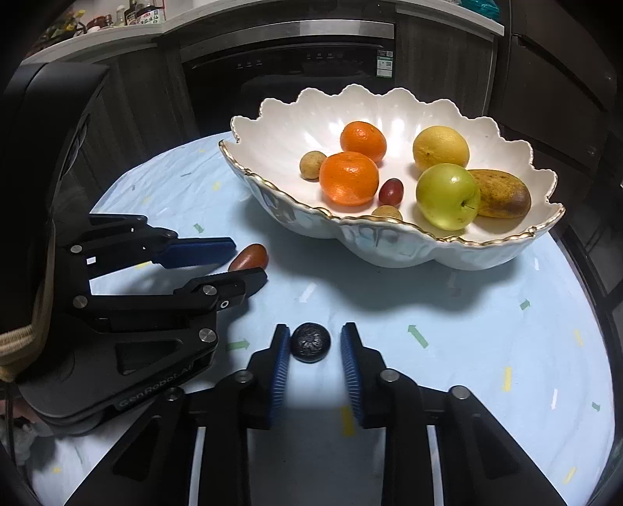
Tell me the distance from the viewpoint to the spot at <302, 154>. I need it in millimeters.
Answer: ~232 mm
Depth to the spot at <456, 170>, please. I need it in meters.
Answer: ~0.132 m
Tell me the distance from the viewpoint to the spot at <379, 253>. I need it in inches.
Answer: ~4.0 in
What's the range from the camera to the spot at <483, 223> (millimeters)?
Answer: ~158 mm
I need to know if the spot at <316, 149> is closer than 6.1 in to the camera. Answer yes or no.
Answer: No
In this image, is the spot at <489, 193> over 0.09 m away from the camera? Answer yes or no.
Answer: Yes
